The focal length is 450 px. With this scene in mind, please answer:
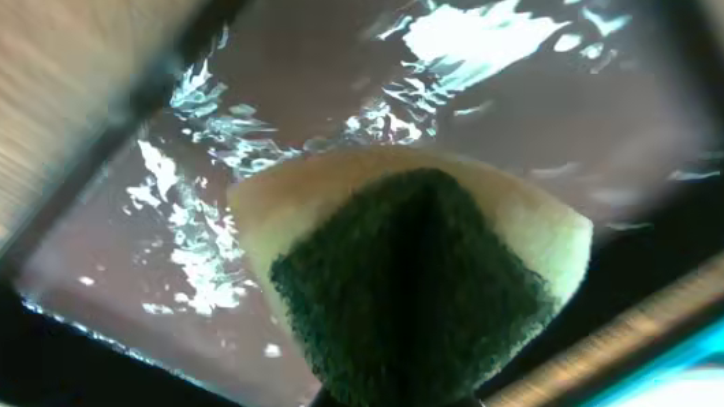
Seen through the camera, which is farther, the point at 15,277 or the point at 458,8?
the point at 15,277

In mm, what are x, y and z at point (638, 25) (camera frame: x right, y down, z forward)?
(103, -67, 156)

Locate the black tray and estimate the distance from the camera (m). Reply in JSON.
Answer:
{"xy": [364, 93], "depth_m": 0.165}

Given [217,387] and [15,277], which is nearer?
[15,277]

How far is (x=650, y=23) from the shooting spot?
0.16 metres

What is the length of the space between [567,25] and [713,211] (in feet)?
0.42

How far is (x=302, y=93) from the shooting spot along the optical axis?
16.4cm

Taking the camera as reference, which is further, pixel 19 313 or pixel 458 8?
pixel 19 313

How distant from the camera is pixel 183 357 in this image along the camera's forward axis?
23.4 centimetres

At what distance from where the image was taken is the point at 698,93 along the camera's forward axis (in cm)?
17.2

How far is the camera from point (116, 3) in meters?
0.15

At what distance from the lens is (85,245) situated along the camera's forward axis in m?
0.19

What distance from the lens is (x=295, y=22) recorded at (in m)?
0.15

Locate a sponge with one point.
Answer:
(413, 277)

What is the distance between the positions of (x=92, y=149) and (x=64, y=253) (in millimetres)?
51

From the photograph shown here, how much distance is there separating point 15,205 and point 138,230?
0.05 metres

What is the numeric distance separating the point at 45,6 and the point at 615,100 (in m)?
0.21

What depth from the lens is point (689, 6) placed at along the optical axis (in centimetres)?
15.3

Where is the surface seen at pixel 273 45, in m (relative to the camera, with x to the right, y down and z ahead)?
(-0.030, -0.055, 0.154)
